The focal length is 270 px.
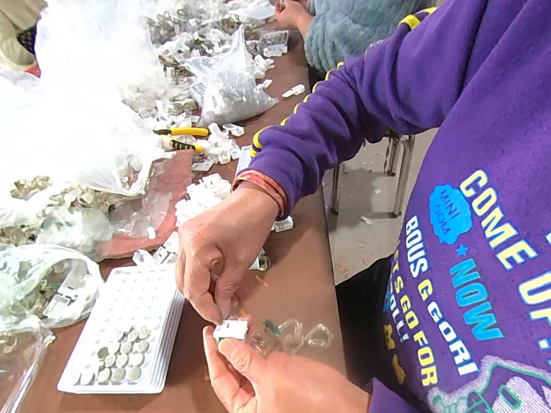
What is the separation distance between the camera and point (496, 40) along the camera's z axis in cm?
17.4

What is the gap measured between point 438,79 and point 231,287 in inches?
9.81

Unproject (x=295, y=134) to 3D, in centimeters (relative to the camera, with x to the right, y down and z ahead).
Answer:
(2.1, -7.5, 28.2)

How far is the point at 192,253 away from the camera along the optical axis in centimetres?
21.0

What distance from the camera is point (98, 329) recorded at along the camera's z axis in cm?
30.1

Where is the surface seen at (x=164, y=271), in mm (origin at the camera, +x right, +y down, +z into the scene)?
(-138, 80, 337)

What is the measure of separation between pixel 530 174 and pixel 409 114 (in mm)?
141

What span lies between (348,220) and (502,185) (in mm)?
1130

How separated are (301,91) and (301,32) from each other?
310 millimetres

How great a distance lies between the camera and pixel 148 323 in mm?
292

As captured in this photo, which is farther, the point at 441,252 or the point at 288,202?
the point at 288,202

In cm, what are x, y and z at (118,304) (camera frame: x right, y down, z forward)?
(-18.3, 11.5, 31.6)

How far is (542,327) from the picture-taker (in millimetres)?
145

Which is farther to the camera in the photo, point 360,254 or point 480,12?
point 360,254

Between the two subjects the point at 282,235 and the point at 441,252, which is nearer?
the point at 441,252

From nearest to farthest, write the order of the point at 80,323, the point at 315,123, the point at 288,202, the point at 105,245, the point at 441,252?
the point at 441,252, the point at 288,202, the point at 315,123, the point at 80,323, the point at 105,245

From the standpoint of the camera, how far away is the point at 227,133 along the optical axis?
572 millimetres

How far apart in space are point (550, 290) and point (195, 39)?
95.1cm

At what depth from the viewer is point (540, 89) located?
15.8cm

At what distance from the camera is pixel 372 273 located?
1.604 ft

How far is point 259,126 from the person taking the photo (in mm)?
578

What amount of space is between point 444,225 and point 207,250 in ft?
0.62

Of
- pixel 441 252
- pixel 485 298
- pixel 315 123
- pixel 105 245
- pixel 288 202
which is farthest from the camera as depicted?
pixel 105 245
